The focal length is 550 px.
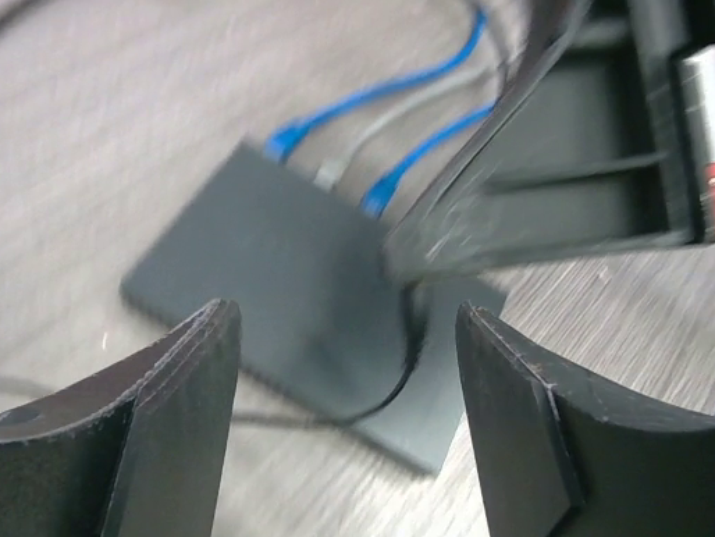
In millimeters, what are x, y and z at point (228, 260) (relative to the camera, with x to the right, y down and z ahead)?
(-58, -4, 248)

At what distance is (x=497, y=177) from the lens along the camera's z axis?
15.6 centimetres

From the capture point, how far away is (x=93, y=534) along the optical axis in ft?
0.22

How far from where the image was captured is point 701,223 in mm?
140

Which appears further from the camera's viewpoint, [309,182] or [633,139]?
[309,182]

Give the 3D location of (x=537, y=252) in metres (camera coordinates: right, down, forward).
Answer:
(0.051, -0.005, 0.155)

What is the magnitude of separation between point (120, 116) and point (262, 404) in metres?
0.17

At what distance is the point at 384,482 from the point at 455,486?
1.36 inches

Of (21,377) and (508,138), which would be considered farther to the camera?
(21,377)

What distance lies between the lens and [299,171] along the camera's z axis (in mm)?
280

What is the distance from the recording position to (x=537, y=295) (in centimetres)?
31.5

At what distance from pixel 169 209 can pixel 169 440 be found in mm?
206

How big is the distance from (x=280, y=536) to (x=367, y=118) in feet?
0.78

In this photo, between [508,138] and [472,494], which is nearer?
[508,138]

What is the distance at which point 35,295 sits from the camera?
0.804 ft

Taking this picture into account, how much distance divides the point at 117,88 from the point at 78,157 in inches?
2.02

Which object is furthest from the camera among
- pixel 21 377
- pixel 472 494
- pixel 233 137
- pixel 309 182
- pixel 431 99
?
pixel 431 99

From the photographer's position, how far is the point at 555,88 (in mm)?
157

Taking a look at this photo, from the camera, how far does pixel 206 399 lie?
0.12 m

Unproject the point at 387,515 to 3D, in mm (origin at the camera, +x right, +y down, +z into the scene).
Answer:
(13, 109, 244)

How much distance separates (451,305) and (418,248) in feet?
0.39

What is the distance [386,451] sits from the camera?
0.801 feet

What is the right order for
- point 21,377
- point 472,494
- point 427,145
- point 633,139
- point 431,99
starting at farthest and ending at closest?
point 431,99
point 427,145
point 472,494
point 21,377
point 633,139
